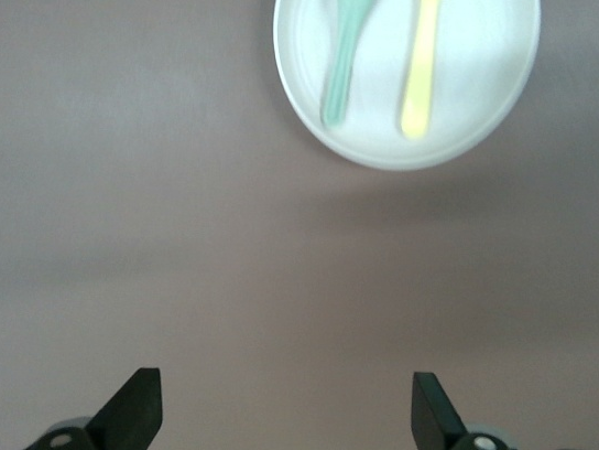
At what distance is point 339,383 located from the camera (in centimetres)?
43.6

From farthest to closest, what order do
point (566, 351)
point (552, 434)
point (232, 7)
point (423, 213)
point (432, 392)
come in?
1. point (552, 434)
2. point (566, 351)
3. point (423, 213)
4. point (232, 7)
5. point (432, 392)

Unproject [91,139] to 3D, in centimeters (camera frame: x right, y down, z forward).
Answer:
(-17.7, -7.3, 37.0)

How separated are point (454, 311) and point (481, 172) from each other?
137 mm

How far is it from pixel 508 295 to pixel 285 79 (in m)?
0.288

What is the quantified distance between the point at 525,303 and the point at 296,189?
0.250 m

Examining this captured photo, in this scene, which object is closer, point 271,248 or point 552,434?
point 271,248

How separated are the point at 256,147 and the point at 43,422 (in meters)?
0.376

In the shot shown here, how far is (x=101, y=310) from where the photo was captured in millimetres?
417

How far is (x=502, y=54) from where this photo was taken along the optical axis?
34.0 centimetres

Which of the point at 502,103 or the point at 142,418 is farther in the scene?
the point at 502,103

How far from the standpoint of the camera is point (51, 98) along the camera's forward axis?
1.186 feet

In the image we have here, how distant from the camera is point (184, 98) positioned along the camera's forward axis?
1.179 ft

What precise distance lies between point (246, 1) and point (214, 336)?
301 millimetres

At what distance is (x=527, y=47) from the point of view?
331 millimetres

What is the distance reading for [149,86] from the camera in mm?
357

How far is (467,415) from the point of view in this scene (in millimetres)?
445

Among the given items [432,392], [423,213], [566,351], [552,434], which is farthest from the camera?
[552,434]

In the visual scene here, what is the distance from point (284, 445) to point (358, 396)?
0.101 metres

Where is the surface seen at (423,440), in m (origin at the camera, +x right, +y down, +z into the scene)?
(0.039, 0.068, 0.131)

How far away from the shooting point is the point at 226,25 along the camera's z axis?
1.126 ft

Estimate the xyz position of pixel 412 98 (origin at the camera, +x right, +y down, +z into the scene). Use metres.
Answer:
(0.093, -0.104, 0.350)

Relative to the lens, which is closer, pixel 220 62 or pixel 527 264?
pixel 220 62
